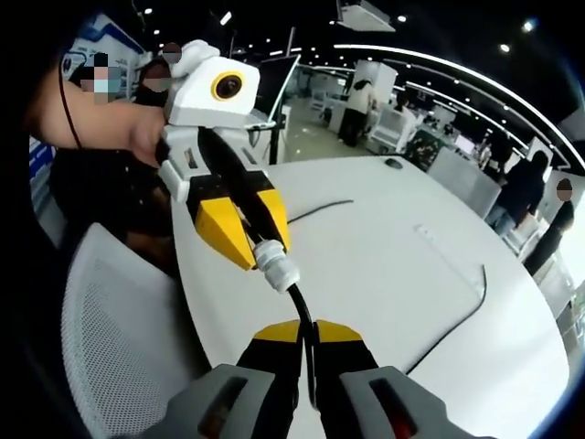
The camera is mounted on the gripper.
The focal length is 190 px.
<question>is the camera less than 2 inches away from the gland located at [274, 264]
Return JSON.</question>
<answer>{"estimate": false}</answer>
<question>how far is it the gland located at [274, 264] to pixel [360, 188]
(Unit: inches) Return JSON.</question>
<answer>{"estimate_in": 22.3}</answer>
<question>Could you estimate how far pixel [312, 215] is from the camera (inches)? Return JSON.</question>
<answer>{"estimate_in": 18.5}</answer>
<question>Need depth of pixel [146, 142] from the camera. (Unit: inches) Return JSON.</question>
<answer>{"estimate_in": 4.8}</answer>
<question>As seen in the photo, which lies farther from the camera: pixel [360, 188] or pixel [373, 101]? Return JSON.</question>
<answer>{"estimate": "pixel [373, 101]"}</answer>
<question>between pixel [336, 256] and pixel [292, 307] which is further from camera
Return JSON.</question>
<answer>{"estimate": "pixel [336, 256]"}</answer>
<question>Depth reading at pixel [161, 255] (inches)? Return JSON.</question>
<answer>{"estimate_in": 20.3}</answer>
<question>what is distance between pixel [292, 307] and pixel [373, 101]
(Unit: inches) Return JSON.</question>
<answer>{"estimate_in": 146.2}</answer>
